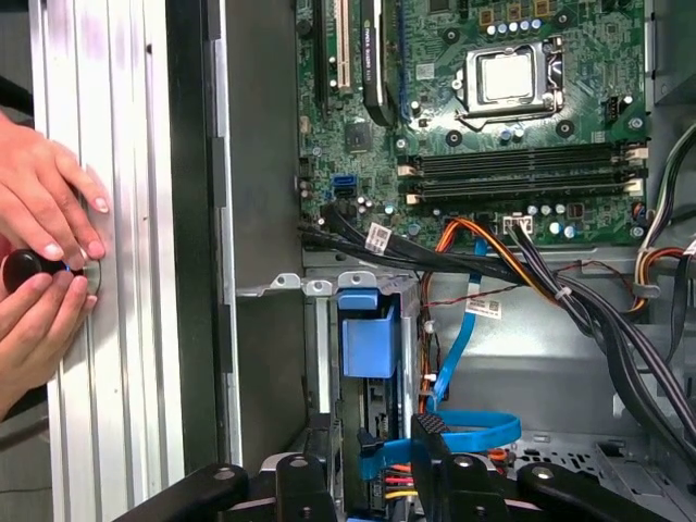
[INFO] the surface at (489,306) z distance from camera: 27.9 centimetres.
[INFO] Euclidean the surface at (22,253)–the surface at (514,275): 41.0 centimetres.
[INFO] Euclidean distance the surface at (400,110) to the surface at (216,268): 19.6 centimetres.
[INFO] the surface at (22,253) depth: 38.1 centimetres.
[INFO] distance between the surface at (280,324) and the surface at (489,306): 14.4 centimetres.
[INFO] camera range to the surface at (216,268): 19.8 centimetres.
